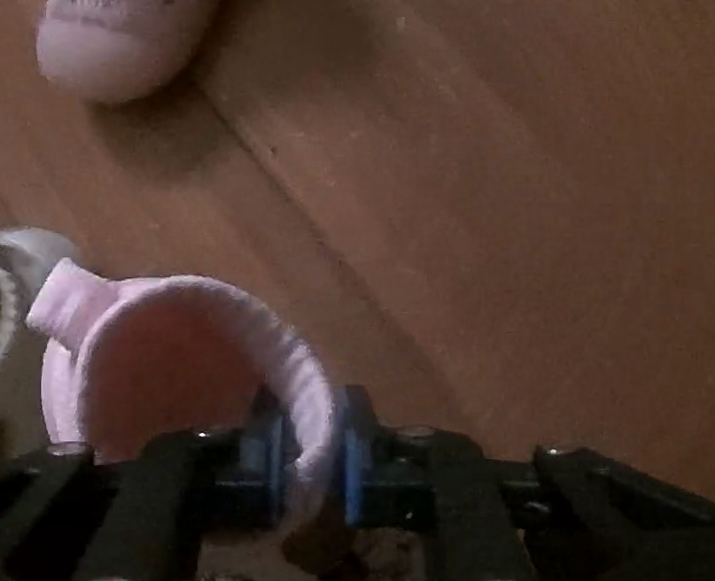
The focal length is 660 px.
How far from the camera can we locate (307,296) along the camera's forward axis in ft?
0.768

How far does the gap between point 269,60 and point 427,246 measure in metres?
0.093

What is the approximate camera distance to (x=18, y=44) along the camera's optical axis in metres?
0.270

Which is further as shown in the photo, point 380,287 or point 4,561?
point 380,287

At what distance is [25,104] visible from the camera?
26.6cm

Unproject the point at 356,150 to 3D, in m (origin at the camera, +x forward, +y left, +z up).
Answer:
(0.231, 0.000, 0.049)

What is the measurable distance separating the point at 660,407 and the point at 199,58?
0.214 m

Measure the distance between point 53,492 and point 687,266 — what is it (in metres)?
0.199

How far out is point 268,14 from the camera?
24.0 cm

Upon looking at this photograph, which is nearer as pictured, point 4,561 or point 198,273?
point 4,561

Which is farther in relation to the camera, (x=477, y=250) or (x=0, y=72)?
(x=0, y=72)

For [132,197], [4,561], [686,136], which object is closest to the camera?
[4,561]

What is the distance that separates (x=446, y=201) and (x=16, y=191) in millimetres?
186

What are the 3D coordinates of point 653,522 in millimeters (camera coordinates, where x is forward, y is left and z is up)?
(81, -41, -32)

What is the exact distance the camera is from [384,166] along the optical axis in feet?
0.750

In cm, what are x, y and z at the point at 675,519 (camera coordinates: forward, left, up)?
(7.8, -4.3, -3.0)

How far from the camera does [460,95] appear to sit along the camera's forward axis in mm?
223

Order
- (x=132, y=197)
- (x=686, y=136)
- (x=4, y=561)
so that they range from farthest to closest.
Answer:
1. (x=132, y=197)
2. (x=686, y=136)
3. (x=4, y=561)

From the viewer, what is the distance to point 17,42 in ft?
0.884

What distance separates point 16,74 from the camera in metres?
0.269

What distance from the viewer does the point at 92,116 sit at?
0.841ft

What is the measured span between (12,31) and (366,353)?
22.6 cm

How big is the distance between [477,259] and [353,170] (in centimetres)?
5.3
